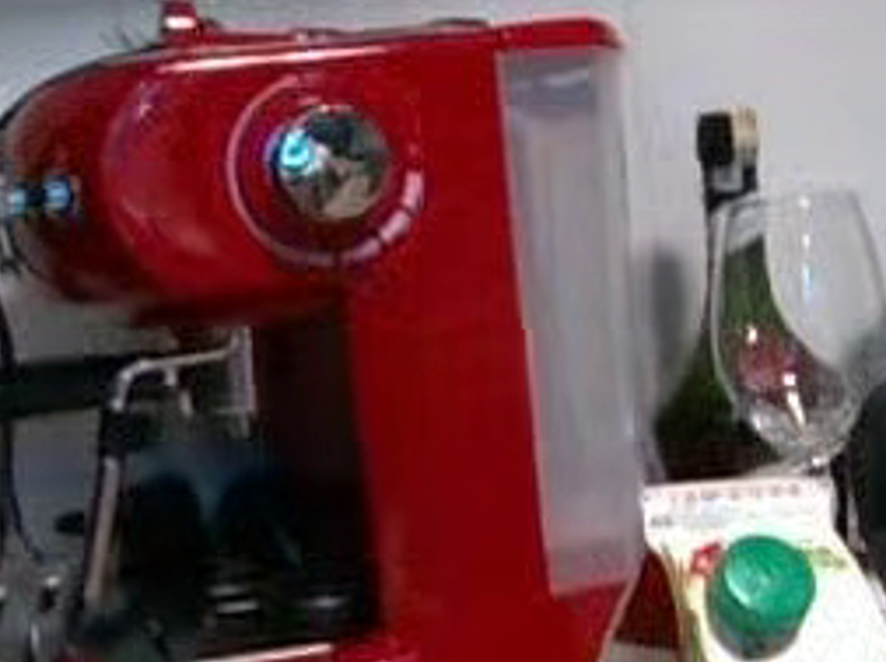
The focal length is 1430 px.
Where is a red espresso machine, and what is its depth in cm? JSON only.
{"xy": [365, 551], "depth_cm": 56.4}
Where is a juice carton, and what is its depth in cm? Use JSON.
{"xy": [747, 639], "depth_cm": 40.9}
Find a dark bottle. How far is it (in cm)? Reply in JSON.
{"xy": [702, 432], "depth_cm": 69.9}
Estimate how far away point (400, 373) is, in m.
0.547
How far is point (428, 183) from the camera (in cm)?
54.2
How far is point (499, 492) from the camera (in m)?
0.553
